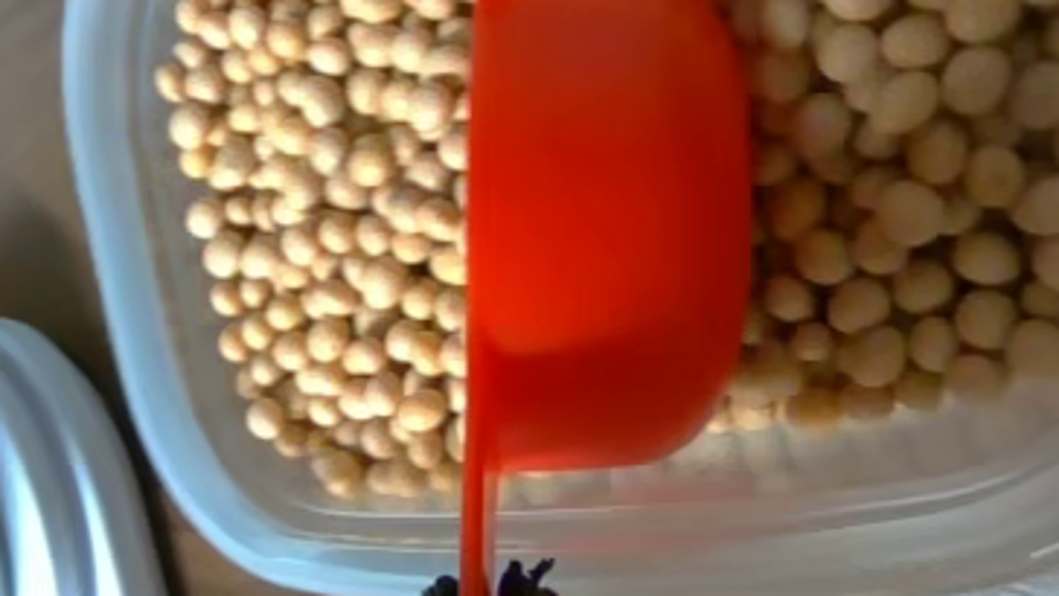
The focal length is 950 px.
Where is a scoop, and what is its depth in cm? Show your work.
Position in the image: (609, 114)
Edge pixels: (470, 310), (741, 315)
Span in pixels = √((741 − 470)² + (315 − 310)²) = 271 px
True span ≈ 2.9 cm
Distance = focal length × true span / span in pixels = 950 × 2.9 / 271 = 10.2 cm
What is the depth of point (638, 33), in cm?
10.2
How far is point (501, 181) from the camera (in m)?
0.10
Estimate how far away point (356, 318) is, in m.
0.15
